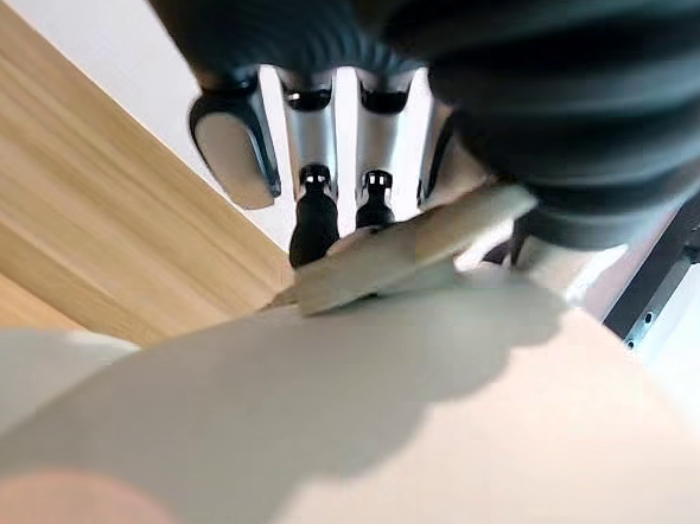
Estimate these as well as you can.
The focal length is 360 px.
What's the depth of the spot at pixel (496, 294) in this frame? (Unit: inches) ~2.5 inches
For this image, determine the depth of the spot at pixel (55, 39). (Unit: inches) ~5.2 inches
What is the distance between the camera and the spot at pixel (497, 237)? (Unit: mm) ~66 millimeters
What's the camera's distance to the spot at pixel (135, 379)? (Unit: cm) ~6.8 centimeters
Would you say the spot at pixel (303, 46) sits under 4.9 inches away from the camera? yes
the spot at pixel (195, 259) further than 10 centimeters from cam yes
